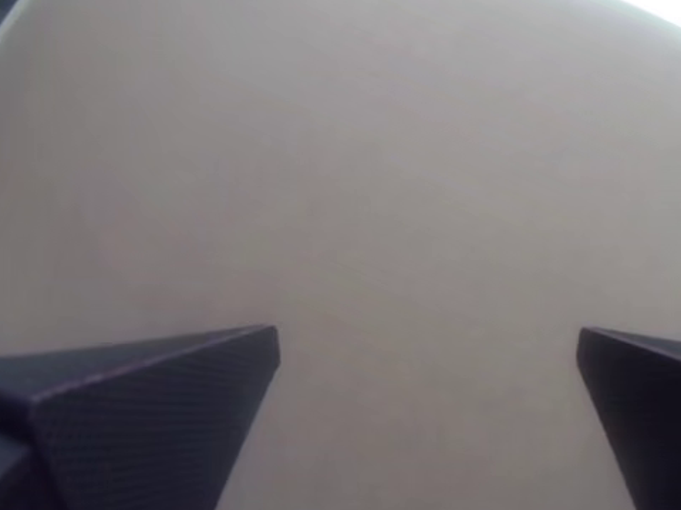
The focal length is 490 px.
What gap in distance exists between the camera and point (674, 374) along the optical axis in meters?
0.06

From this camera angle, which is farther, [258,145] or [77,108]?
[77,108]

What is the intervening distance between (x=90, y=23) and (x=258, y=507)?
1.927 ft

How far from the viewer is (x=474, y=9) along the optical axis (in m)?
0.41

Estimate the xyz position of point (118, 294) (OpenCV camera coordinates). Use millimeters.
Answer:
(-210, 40, 427)

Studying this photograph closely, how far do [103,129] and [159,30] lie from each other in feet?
0.42

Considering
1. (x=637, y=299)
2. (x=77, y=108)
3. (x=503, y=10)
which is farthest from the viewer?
(x=77, y=108)

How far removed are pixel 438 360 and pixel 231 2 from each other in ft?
1.38

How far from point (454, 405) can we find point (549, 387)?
0.235ft

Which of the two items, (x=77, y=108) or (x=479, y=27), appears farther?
(x=77, y=108)

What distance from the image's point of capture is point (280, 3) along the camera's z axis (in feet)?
1.50

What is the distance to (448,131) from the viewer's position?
1.265 feet

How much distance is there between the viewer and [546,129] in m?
0.37

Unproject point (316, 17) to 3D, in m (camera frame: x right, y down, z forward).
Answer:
(-0.031, -0.232, 0.442)

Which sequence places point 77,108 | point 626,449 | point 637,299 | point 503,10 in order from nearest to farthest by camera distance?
point 626,449, point 637,299, point 503,10, point 77,108

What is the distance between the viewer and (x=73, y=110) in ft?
1.63

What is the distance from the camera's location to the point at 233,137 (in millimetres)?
432

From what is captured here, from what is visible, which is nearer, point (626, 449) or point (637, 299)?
point (626, 449)

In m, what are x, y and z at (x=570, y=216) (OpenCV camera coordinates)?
(0.177, -0.028, 0.348)

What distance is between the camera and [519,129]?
0.37 metres

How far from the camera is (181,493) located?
0.242ft

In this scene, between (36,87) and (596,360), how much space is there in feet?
2.23

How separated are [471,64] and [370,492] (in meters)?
0.36
